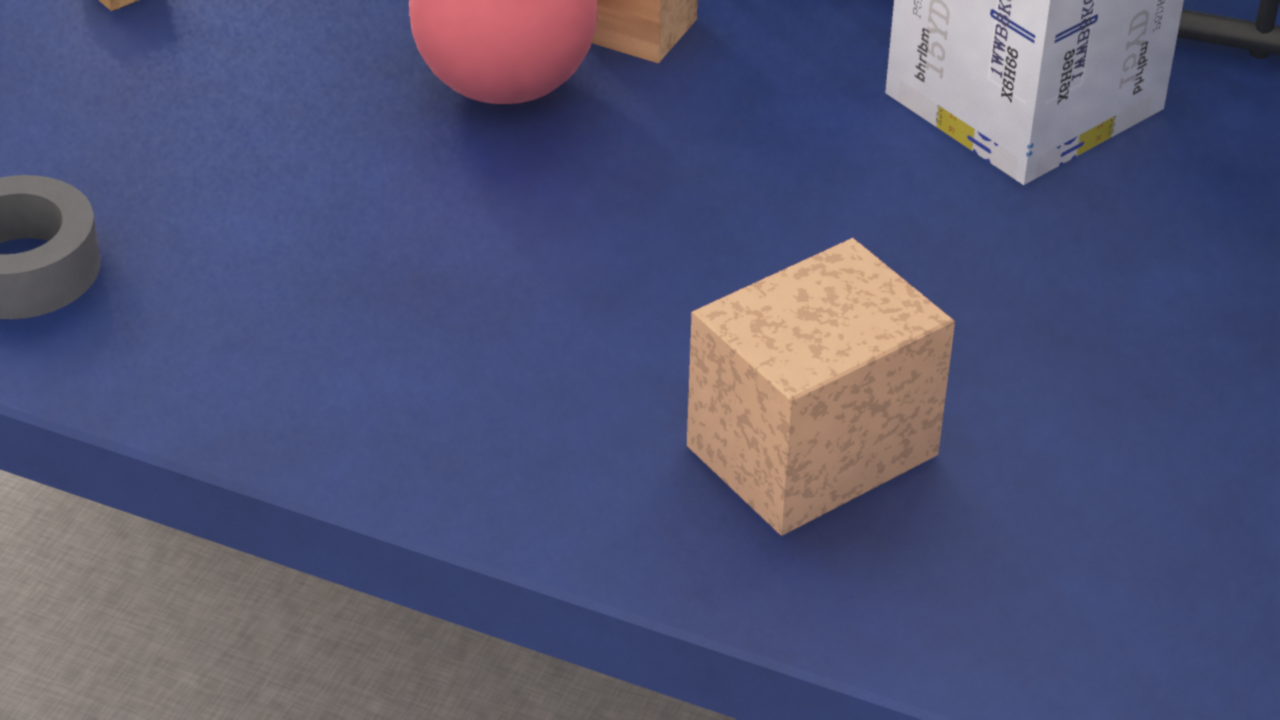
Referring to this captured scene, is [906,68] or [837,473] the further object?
[906,68]

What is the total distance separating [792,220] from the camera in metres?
0.885

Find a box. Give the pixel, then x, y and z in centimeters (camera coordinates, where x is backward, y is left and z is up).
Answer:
(817, 384), at (-73.9, -5.1, -0.7)

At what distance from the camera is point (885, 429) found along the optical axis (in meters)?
0.772

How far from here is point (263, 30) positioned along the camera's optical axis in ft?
3.168

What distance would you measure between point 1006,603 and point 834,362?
87mm

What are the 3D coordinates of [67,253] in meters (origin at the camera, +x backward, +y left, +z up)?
(-0.836, 0.185, 0.034)

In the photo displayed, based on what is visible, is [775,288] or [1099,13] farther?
[1099,13]

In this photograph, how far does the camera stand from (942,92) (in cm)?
91.4

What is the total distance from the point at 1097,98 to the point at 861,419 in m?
0.201

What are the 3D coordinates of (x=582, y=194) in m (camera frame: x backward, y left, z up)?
(-0.894, 0.020, 0.057)

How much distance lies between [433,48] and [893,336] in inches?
9.06

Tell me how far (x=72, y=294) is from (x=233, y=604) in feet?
3.409

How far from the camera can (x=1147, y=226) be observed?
0.886 meters

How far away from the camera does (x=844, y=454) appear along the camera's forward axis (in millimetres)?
767

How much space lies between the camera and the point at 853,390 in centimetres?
75.1

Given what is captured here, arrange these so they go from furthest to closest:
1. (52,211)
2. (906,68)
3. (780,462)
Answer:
(906,68)
(52,211)
(780,462)

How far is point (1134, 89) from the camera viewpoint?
3.002ft
